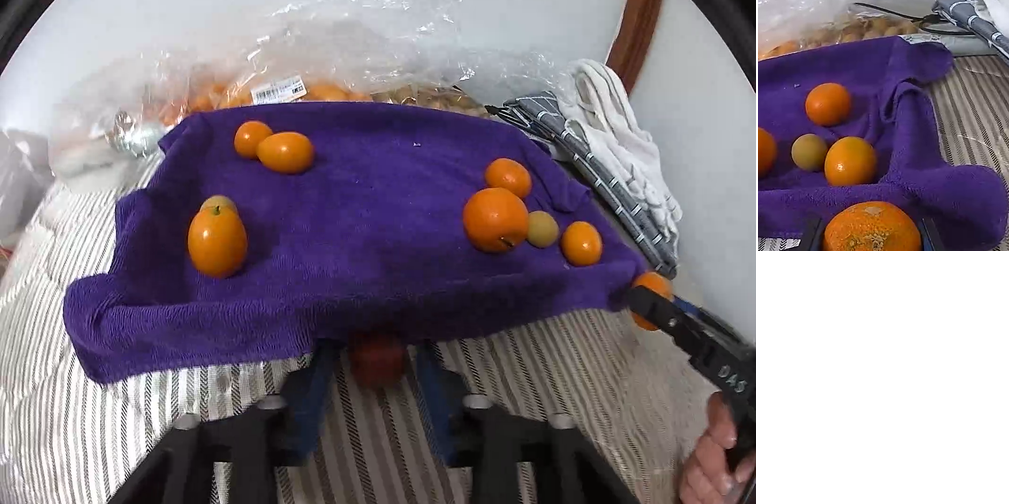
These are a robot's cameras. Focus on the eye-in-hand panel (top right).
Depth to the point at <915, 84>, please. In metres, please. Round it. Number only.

0.23

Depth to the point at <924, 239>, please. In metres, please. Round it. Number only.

0.10

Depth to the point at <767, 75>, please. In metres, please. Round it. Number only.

0.31

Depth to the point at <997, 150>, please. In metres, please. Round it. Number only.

0.19

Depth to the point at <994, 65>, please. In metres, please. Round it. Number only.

0.29

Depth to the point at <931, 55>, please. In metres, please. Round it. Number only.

0.28

